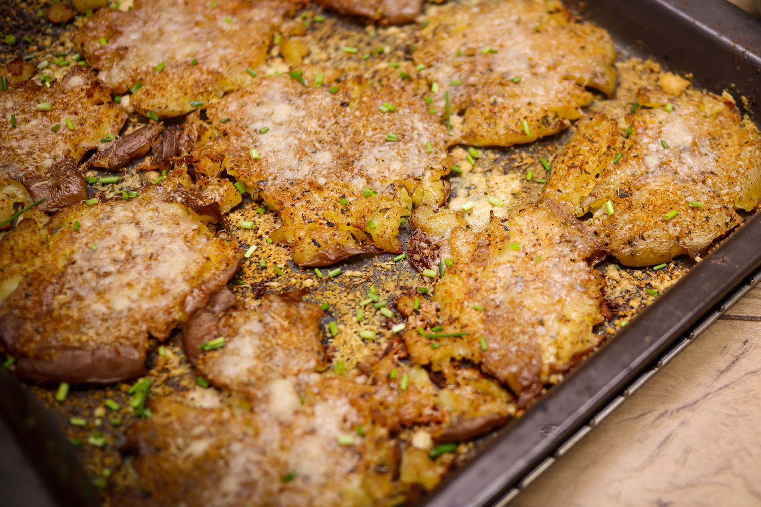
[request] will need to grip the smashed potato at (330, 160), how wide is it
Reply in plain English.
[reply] About 8.0 centimetres, judging by the image.
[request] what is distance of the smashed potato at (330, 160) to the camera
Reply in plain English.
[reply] 26.0 centimetres, roughly.
